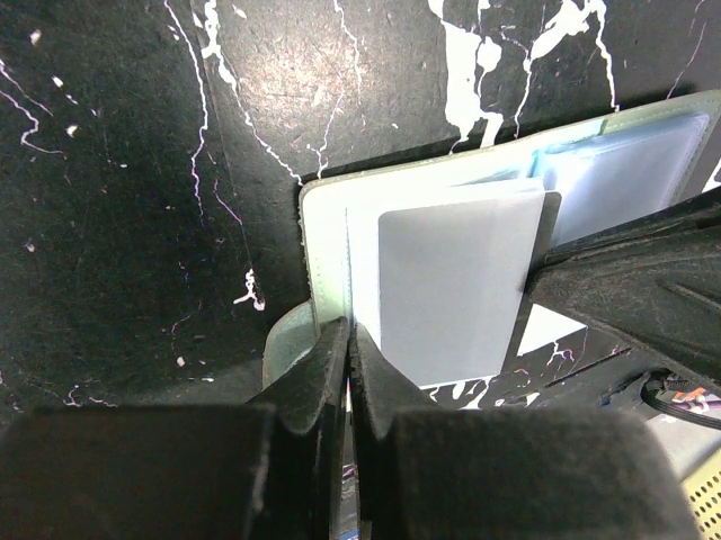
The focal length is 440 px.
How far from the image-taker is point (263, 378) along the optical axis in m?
0.152

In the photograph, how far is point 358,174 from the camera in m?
0.118

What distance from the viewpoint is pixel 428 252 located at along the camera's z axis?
0.134 metres

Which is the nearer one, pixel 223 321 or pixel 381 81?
pixel 381 81

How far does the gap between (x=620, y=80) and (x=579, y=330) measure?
0.132 m

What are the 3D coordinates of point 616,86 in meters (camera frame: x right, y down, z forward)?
(0.085, -0.060, 0.140)

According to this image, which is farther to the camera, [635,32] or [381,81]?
[635,32]

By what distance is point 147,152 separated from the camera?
0.314 ft

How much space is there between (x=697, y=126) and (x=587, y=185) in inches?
1.90

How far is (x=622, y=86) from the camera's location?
5.55 inches

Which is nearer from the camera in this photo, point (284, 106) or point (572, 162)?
point (284, 106)

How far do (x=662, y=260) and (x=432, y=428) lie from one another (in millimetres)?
117

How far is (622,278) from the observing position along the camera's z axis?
127mm

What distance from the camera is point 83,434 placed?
3.3cm

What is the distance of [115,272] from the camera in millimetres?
109

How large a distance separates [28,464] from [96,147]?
0.078 meters

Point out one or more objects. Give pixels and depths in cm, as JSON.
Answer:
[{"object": "card", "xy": [452, 281], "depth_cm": 14.3}]

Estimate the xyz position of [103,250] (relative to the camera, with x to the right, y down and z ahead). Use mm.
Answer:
(-59, -5, 104)
